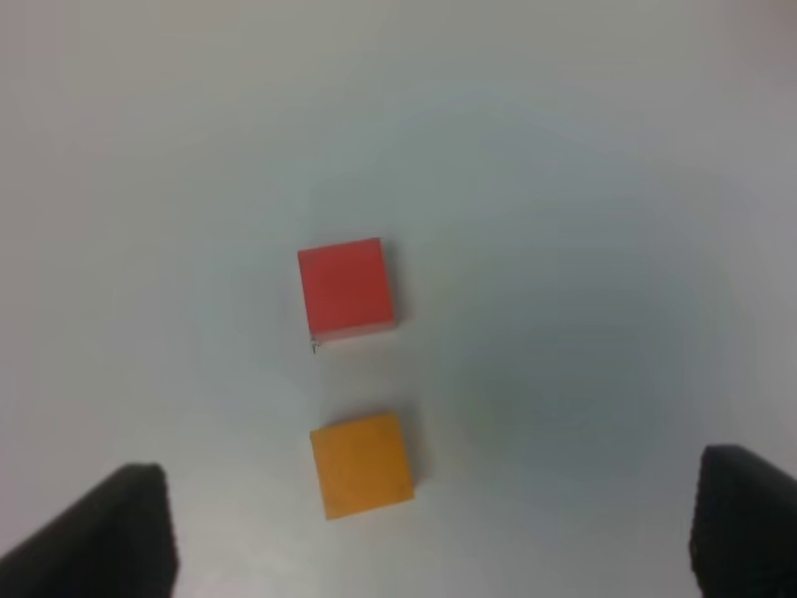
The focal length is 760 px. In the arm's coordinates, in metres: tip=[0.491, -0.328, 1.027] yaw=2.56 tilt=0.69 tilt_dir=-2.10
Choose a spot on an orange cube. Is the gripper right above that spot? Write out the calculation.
Orange cube: at (361, 455)
Spot straight below the gripper: (413, 514)
Gap right in the image ≈ -0.023 m
Gap up in the image ≈ 0.026 m
Image right, in the arm's axes = (cos(yaw), sin(yaw)) = (cos(2.56), sin(2.56)) = (-0.836, 0.549)
Image up, in the arm's axes = (-sin(yaw), cos(yaw)) = (-0.549, -0.836)
Move = gap right × image right + gap up × image up = -0.023 × (-0.836, 0.549) + 0.026 × (-0.549, -0.836) = (0.005, -0.034) m
Target = tip + move = (0.491, -0.328) + (0.005, -0.034) = (0.496, -0.362) m
Distance to move = √(0.005² + (-0.034)²) = 0.034 m
Lined up (within 0.02 m)? 0.034 ≥ 0.02, so no
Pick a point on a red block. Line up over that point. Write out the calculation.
Red block: at (344, 277)
Spot straight below the gripper: (413, 514)
Gap right in the image ≈ -0.032 m
Gap up in the image ≈ 0.111 m
Image right, in the arm's axes = (cos(yaw), sin(yaw)) = (cos(2.56), sin(2.56)) = (-0.836, 0.549)
Image up, in the arm's axes = (-sin(yaw), cos(yaw)) = (-0.549, -0.836)
Move = gap right × image right + gap up × image up = -0.032 × (-0.836, 0.549) + 0.111 × (-0.549, -0.836) = (-0.034, -0.110) m
Target = tip + move = (0.491, -0.328) + (-0.034, -0.110) = (0.457, -0.438) m
Distance to move = √((-0.034)² + (-0.110)²) = 0.115 m
Lined up before moving (within 0.02 m)? 0.115 ≥ 0.02, so no
